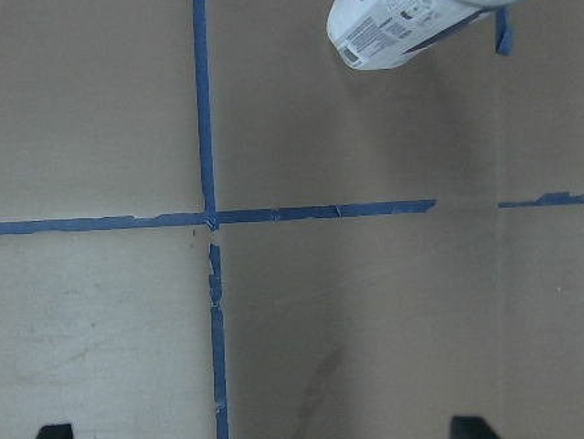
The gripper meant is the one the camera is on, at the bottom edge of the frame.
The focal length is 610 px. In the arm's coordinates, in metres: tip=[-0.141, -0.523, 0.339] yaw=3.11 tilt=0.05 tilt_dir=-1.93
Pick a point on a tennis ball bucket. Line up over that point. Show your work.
Tennis ball bucket: pixel (398, 9)
Spot straight below the gripper: (218, 262)
Error right in the picture: about 0.104 m
Error up in the picture: about 0.167 m
Picture right, in the arm's axes = (cos(yaw), sin(yaw)) = (cos(3.11), sin(3.11)) = (-1.000, 0.032)
Picture up, in the arm's axes = (-sin(yaw), cos(yaw)) = (-0.032, -1.000)
Move = error right * picture right + error up * picture up = 0.104 * (-1.000, 0.032) + 0.167 * (-0.032, -1.000) = (-0.109, -0.164) m
New position = tip + move = (-0.141, -0.523) + (-0.109, -0.164) = (-0.250, -0.687) m
Length of the move = sqrt((-0.109)^2 + (-0.164)^2) = 0.197 m
Lined up before moving (within 0.02 m)? 0.197 >= 0.02, so no
